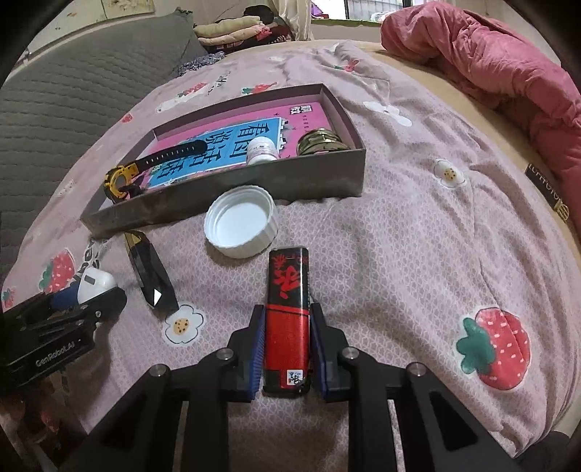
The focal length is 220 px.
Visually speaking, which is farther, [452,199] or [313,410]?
[452,199]

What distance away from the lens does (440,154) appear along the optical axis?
16.7cm

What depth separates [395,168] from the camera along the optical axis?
7.17 inches

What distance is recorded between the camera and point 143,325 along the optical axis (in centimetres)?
13.7

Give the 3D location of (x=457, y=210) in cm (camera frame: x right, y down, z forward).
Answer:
(13.8, -3.6, 14.1)

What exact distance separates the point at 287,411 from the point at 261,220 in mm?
117

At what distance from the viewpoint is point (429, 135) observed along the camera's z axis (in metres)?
0.21

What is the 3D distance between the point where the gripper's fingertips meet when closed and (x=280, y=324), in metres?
0.02

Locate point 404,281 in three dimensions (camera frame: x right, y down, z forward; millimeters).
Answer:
(63, 15, 109)

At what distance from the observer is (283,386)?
93mm

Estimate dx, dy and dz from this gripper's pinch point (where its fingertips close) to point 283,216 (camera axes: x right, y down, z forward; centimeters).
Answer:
(-0.4, -6.2, 2.5)

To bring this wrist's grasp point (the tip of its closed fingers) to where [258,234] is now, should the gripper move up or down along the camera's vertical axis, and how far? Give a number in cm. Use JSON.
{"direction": "up", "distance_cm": 4.9}

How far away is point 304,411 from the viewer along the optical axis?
0.09 m

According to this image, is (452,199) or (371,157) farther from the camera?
(371,157)

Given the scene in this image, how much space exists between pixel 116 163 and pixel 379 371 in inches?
19.18

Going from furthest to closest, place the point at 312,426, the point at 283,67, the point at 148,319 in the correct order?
the point at 283,67 → the point at 148,319 → the point at 312,426

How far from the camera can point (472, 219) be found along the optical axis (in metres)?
0.13

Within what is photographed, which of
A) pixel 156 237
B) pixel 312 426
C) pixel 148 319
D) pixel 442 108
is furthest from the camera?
pixel 442 108

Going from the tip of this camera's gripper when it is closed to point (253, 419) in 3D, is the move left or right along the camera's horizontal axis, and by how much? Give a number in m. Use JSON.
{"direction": "left", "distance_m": 0.020}

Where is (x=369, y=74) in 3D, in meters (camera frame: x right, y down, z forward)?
(0.169, -0.373, 0.329)

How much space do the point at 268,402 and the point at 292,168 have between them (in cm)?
14.4

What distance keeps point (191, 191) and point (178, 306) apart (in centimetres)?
8.6

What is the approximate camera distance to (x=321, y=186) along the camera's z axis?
0.510ft

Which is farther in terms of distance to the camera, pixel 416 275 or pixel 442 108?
pixel 442 108

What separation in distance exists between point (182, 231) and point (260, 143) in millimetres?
96

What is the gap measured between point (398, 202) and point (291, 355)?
0.396 feet

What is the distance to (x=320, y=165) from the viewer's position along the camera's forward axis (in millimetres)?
141
